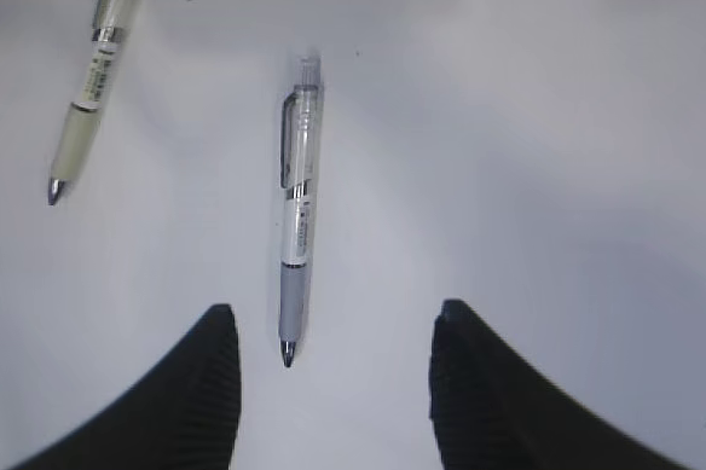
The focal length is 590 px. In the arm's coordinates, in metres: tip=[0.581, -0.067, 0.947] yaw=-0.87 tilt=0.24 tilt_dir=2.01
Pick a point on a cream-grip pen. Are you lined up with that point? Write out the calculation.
Cream-grip pen: pixel (96, 73)
Spot straight below the gripper: (404, 132)
Error right in the image ≈ -0.147 m
Error up in the image ≈ 0.019 m
Image right, in the arm's axes = (cos(yaw), sin(yaw)) = (cos(-0.87), sin(-0.87)) = (0.645, -0.764)
Image up, in the arm's axes = (-sin(yaw), cos(yaw)) = (0.764, 0.645)
Move = error right × image right + error up × image up = -0.147 × (0.645, -0.764) + 0.019 × (0.764, 0.645) = (-0.080, 0.125) m
Goal = tip + move = (0.581, -0.067) + (-0.080, 0.125) = (0.501, 0.058) m
Length of the move = √((-0.080)² + 0.125²) = 0.148 m
Lined up (within 0.02 m)? 0.148 ≥ 0.02, so no
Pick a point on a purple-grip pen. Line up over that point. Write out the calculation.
Purple-grip pen: pixel (295, 212)
Spot straight below the gripper: (404, 132)
Error right in the image ≈ -0.049 m
Error up in the image ≈ -0.040 m
Image right, in the arm's axes = (cos(yaw), sin(yaw)) = (cos(-0.87), sin(-0.87)) = (0.645, -0.764)
Image up, in the arm's axes = (-sin(yaw), cos(yaw)) = (0.764, 0.645)
Move = error right × image right + error up × image up = -0.049 × (0.645, -0.764) + (-0.040) × (0.764, 0.645) = (-0.062, 0.012) m
Goal = tip + move = (0.581, -0.067) + (-0.062, 0.012) = (0.519, -0.055) m
Length of the move = √((-0.062)² + 0.012²) = 0.063 m
Lined up to begin with (within 0.02 m)? 0.063 ≥ 0.02, so no
